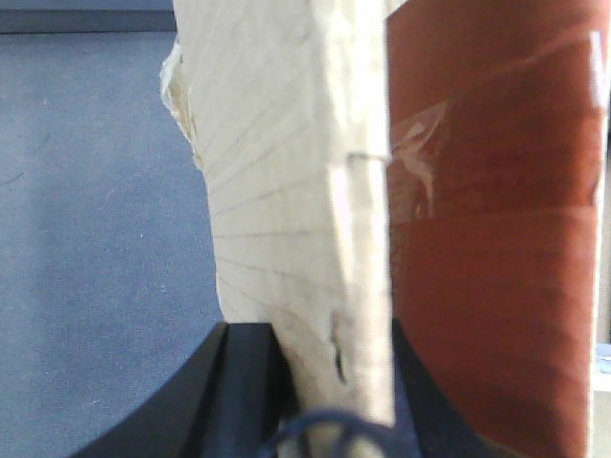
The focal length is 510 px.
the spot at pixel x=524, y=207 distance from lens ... 14 cm.
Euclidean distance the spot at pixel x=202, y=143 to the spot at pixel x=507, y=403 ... 13 cm.
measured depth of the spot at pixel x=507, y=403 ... 15 cm.
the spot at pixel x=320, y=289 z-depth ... 8 cm.
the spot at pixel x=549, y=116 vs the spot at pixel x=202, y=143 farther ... The spot at pixel x=202, y=143.
